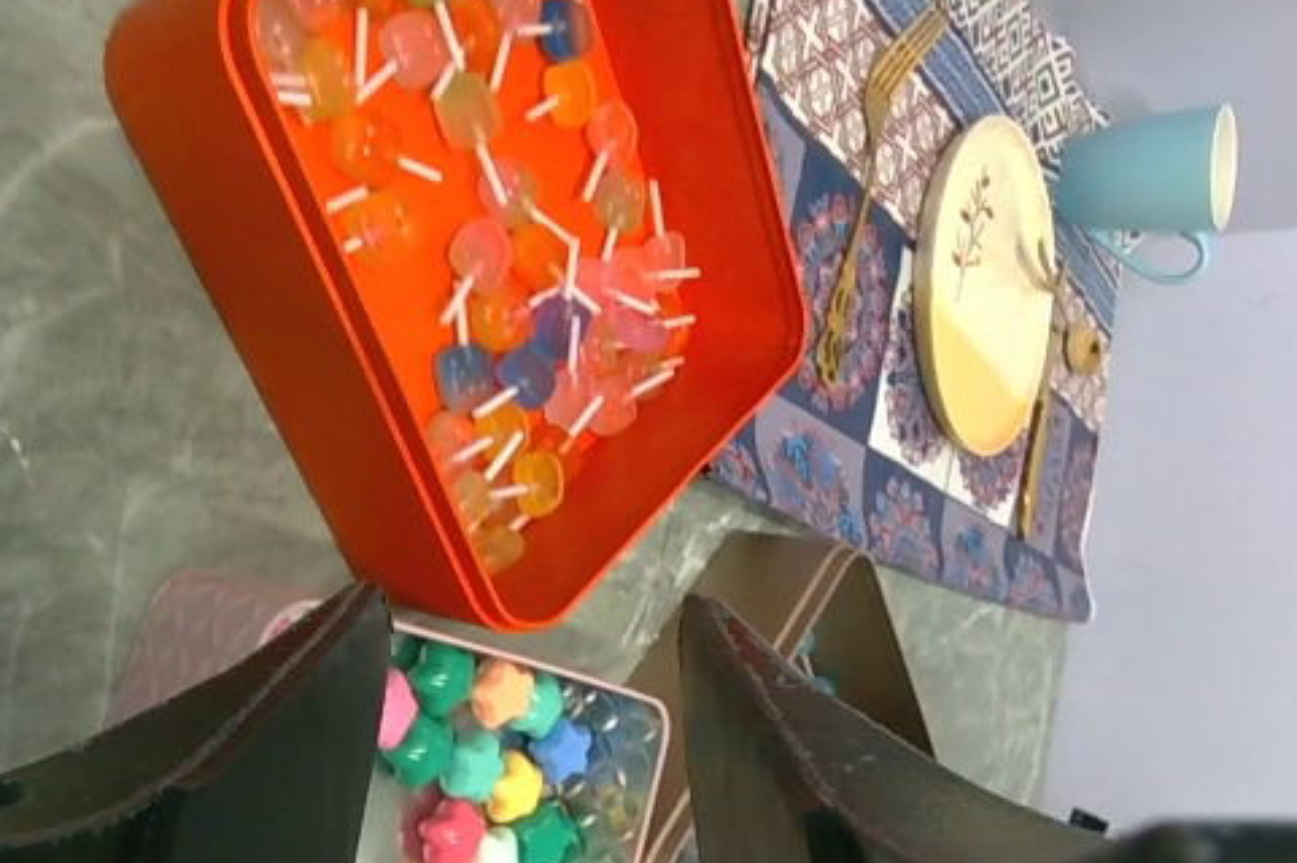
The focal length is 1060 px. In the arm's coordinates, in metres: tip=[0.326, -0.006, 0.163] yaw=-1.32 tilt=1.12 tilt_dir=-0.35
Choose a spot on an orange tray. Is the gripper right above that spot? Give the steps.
Orange tray: pixel (338, 341)
Going straight down, the gripper lands at: (64, 538)
Offset right in the picture ≈ 0.043 m
Offset up in the picture ≈ 0.047 m
Picture right, in the arm's axes = (cos(yaw), sin(yaw)) = (cos(-1.32), sin(-1.32)) = (0.248, -0.969)
Picture up, in the arm's axes = (-sin(yaw), cos(yaw)) = (0.969, 0.248)
Move = offset right * picture right + offset up * picture up = 0.043 * (0.248, -0.969) + 0.047 * (0.969, 0.248) = (0.056, -0.030) m
Target = tip + move = (0.326, -0.006) + (0.056, -0.030) = (0.382, -0.036) m
Length of the move = sqrt(0.056^2 + (-0.030)^2) = 0.064 m
Lined up (within 0.02 m)? 0.064 >= 0.02, so no
